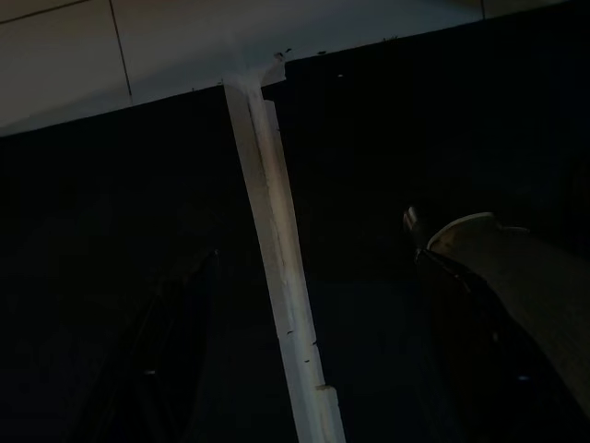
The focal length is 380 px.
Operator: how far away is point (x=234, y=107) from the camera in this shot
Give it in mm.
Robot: Roughly 533 millimeters from the viewpoint.
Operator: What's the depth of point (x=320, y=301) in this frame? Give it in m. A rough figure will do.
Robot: Roughly 0.55 meters.
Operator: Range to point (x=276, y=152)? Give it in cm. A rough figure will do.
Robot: It's 53 centimeters away.
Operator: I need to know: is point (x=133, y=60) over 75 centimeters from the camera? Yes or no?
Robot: No
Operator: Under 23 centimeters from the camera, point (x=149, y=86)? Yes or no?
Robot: No
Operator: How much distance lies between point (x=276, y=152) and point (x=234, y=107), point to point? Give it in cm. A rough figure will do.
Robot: Straight line: 9 centimeters.
